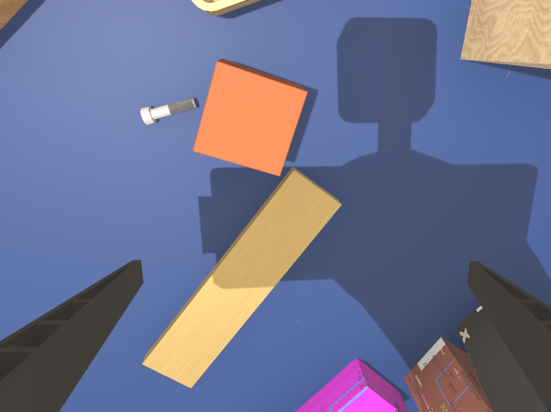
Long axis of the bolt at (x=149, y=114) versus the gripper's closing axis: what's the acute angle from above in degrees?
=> 15°
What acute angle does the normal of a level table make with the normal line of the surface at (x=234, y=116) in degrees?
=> 0°
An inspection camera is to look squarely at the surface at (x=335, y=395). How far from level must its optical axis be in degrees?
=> 0°
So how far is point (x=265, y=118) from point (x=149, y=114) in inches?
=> 2 inches
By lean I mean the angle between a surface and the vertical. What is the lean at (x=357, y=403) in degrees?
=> 90°
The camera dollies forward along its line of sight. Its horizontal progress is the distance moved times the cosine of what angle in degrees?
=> 70°
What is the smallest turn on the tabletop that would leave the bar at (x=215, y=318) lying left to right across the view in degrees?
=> 53°
